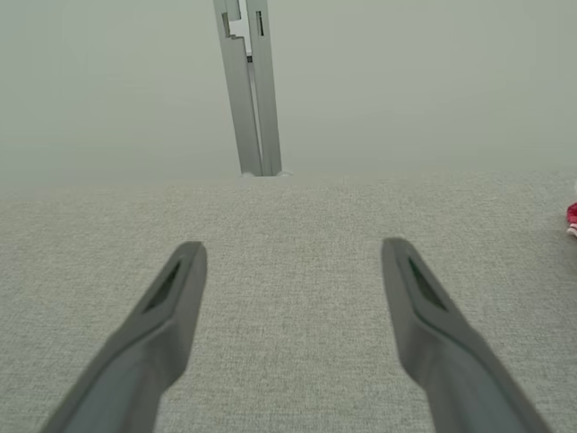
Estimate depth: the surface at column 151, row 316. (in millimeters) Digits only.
84
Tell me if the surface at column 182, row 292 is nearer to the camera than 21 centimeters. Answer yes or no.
yes
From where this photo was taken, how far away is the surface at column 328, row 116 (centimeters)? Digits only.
72.7
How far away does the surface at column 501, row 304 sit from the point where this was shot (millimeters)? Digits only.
270
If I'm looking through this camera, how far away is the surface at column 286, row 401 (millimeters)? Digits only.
222
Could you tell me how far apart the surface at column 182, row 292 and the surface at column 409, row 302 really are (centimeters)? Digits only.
4.6
